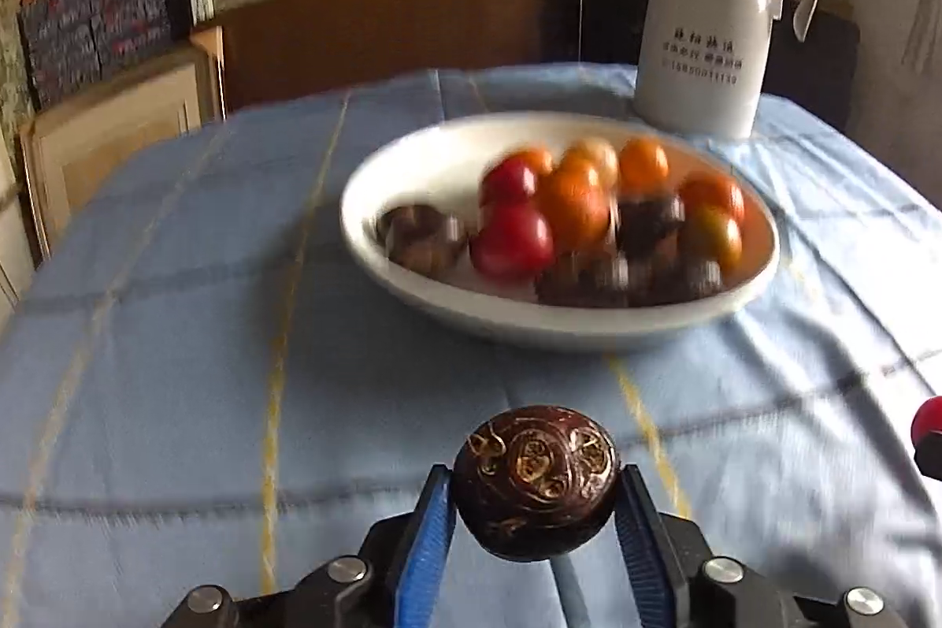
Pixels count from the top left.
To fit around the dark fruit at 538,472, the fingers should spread 39 millimeters.
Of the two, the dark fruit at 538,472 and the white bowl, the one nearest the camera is the dark fruit.
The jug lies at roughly 360 millimeters from the camera.
